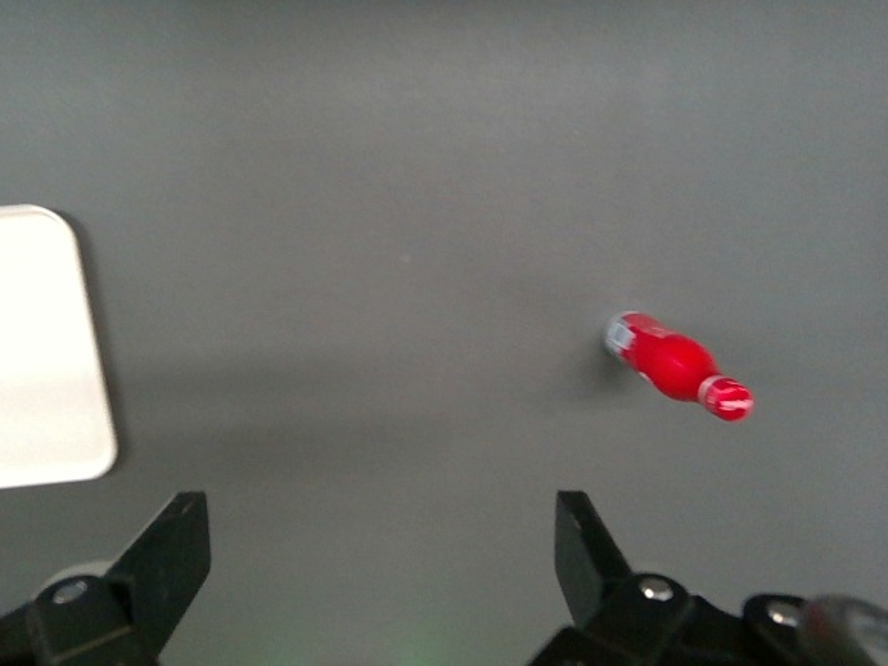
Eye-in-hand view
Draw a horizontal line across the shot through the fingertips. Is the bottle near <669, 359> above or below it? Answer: Above
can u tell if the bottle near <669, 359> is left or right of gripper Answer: Right
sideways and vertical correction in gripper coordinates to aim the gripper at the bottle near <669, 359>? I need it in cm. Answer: 20.9 centimeters right; 3.3 centimeters down
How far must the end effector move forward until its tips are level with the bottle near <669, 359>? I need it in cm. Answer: ~30.5 centimeters
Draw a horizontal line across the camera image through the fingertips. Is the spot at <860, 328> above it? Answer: Yes
